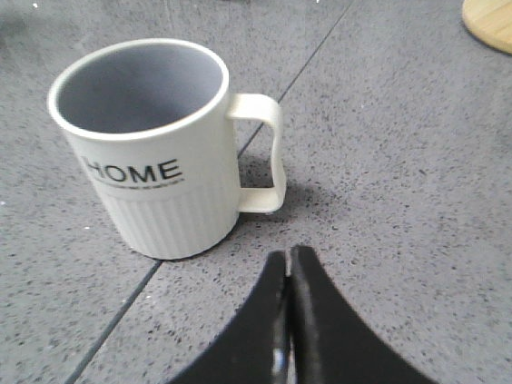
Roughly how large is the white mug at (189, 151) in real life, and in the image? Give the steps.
Real size: about 11.6 cm
Edge pixels: (125, 42), (233, 226)
Size in pixels = sqrt((233 - 125)^2 + (226 - 42)^2) = 213 px
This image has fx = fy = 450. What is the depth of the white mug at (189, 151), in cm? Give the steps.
Distance from the camera = focal length * real size / size in pixels = 450 * 11.6 / 213 = 24.5 cm
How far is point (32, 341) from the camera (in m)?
0.22
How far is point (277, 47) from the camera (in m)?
0.42
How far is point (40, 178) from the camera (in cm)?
30.3
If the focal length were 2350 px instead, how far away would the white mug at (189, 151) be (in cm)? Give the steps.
Distance from the camera = focal length * real size / size in pixels = 2350 * 11.6 / 213 = 128.0 cm
